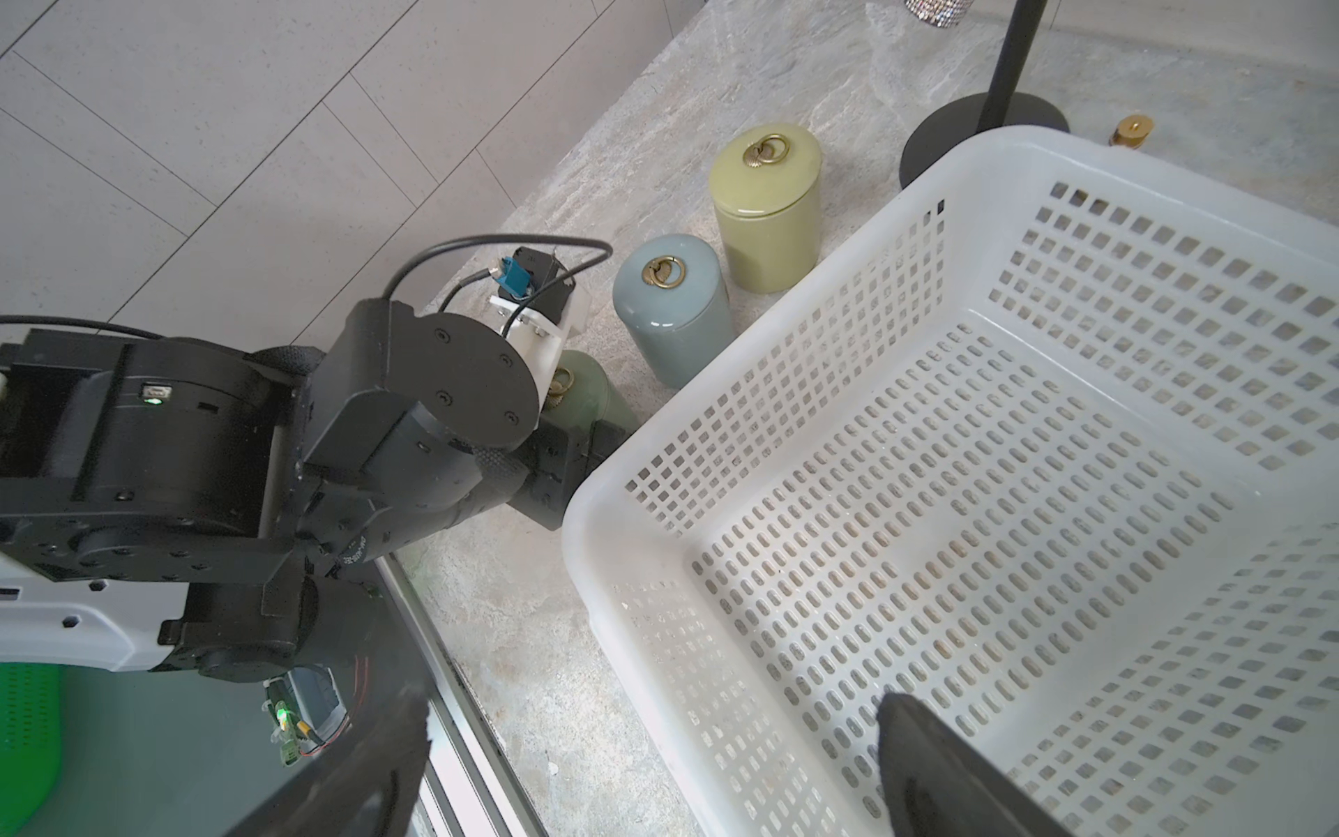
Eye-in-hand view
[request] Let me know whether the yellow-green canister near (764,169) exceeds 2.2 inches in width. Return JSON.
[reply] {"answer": true}
